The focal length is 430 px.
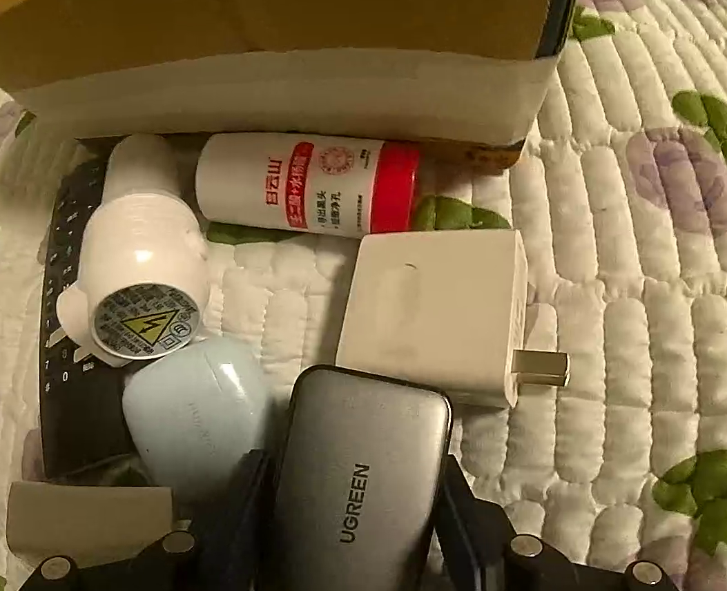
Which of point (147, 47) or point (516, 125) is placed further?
point (516, 125)

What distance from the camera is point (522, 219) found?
14.3 cm

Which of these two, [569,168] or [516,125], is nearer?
[516,125]

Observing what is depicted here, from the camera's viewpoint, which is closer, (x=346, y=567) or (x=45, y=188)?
(x=346, y=567)

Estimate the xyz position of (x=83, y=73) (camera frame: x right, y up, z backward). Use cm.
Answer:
(-9.4, 8.1, -11.0)

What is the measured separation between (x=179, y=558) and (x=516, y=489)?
8.9 centimetres

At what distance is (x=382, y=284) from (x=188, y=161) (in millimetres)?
111

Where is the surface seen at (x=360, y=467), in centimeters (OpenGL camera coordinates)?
(-0.1, -4.1, -9.5)

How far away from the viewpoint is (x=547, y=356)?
10.4cm

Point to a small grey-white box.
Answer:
[90,521]

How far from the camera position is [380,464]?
0.10 metres

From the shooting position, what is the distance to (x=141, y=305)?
0.355 feet

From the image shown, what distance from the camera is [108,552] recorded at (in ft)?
0.30

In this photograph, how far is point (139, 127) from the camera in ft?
0.48

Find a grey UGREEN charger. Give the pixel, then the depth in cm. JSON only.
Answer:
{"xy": [364, 497], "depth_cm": 9.3}

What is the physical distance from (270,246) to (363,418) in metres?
0.08

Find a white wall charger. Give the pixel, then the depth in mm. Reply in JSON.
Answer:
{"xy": [436, 310], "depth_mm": 113}

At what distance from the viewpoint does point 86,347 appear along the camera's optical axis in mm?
110

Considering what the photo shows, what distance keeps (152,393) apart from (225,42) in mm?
108

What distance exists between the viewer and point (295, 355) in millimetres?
136

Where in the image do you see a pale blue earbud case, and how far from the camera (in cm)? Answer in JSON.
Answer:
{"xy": [193, 420], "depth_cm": 11.9}

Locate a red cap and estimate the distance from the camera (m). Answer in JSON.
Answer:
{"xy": [394, 188], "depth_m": 0.130}
